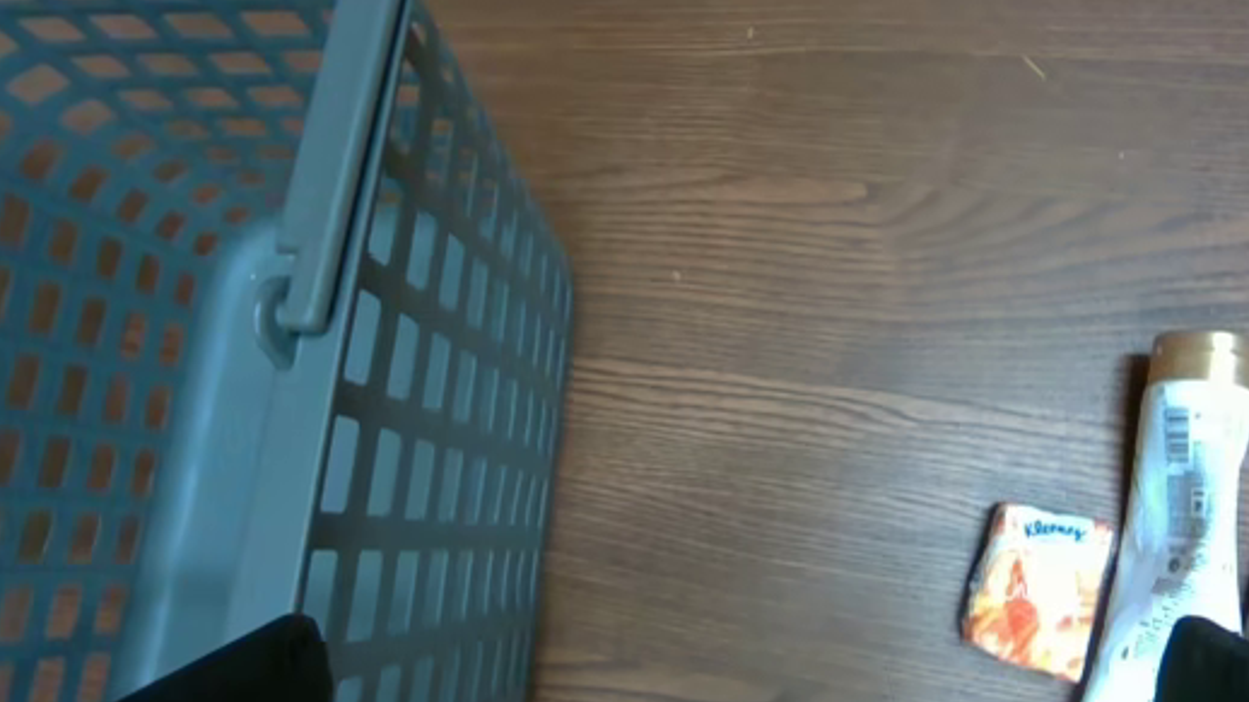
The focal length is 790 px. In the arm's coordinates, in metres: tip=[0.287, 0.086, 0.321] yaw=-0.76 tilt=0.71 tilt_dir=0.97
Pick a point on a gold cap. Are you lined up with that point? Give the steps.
Gold cap: at (1201, 355)
Spot straight below the gripper: (813, 595)
Offset right in the picture ≈ 0.184 m
Offset up in the picture ≈ 0.111 m
Picture right, in the arm's axes = (cos(yaw), sin(yaw)) = (cos(-0.76), sin(-0.76)) = (0.725, -0.689)
Picture up, in the arm's axes = (-sin(yaw), cos(yaw)) = (0.689, 0.725)
Move = offset right × picture right + offset up × picture up = 0.184 × (0.725, -0.689) + 0.111 × (0.689, 0.725) = (0.210, -0.046) m
New position = tip + move = (0.287, 0.086) + (0.210, -0.046) = (0.497, 0.040) m
Length of the move = √(0.210² + (-0.046)²) = 0.215 m
Lined up (within 0.02 m)? 0.215 ≥ 0.02, so no
